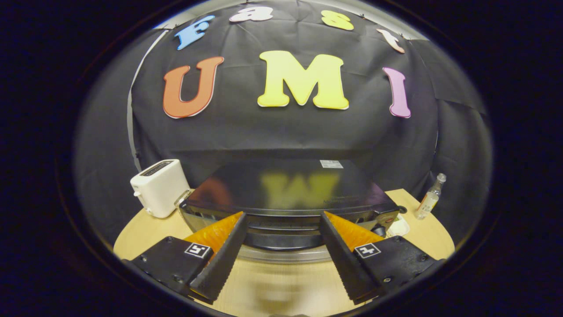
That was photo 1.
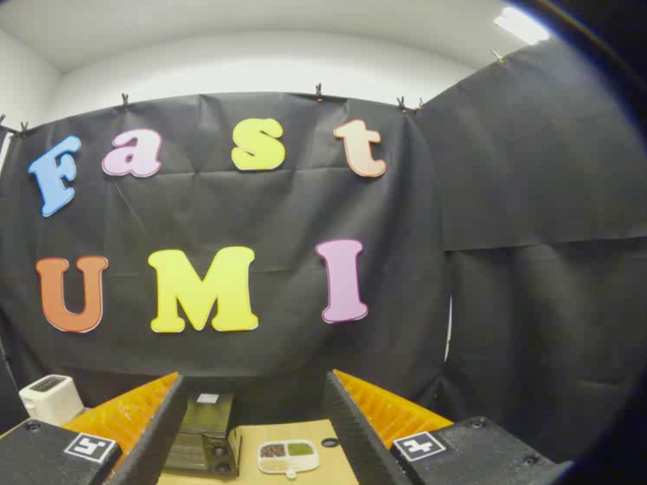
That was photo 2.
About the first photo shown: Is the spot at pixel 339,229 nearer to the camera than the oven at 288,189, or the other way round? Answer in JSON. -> {"value": "spot at pixel 339,229"}
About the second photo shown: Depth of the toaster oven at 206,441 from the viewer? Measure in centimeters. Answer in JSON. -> {"value_cm": 38.0}
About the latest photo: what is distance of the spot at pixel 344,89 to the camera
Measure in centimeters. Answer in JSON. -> {"value_cm": 109.4}
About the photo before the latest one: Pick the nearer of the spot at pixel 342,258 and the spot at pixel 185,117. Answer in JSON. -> {"value": "spot at pixel 342,258"}
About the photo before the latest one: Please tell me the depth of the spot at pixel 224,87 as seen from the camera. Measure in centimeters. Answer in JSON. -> {"value_cm": 43.4}
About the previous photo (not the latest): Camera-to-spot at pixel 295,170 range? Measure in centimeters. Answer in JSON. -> {"value_cm": 29.8}
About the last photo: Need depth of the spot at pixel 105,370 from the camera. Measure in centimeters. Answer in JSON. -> {"value_cm": 62.9}
